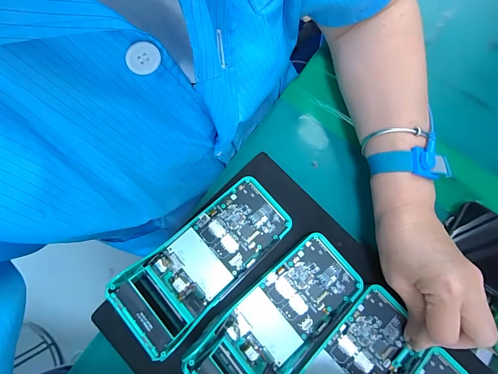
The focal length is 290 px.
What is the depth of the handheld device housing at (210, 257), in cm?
28.2
